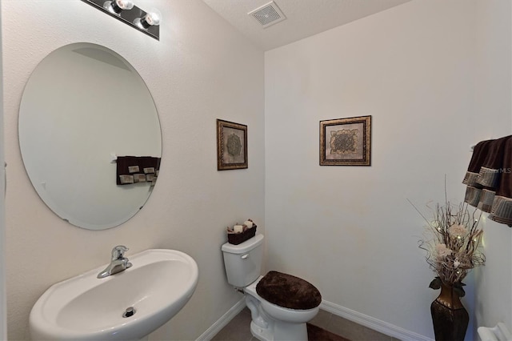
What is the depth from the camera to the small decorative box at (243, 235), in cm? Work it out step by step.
Edge pixels: (227, 240), (256, 231)
True span across the view: about 24.6 cm
Apparent span = sqrt((256 - 227)^2 + (240 - 231)^2) = 30 px
Focal length: about 210 px
Distance = focal length * true span / apparent span = 210 * 24.6 / 30 = 172.2 cm
